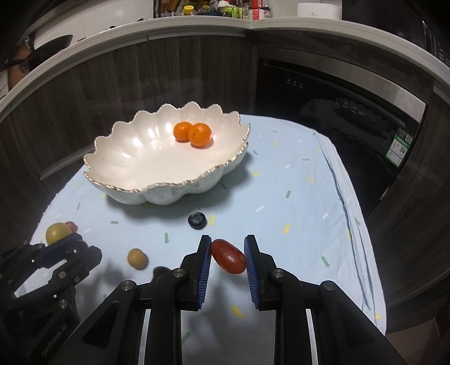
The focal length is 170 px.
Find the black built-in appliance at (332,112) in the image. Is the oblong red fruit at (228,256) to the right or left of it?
Left
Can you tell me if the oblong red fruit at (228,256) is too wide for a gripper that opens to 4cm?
No
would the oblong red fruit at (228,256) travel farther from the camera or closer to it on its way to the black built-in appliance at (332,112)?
Farther
